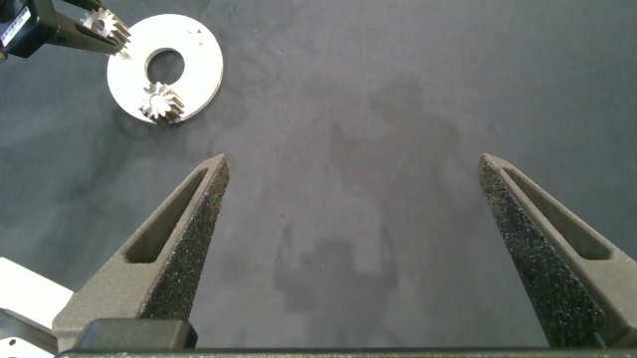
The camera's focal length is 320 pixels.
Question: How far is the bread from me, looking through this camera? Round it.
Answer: I can't find the bread in this picture.

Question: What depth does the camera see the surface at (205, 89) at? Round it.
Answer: 38 cm

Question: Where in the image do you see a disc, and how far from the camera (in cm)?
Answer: (200, 70), 38 cm

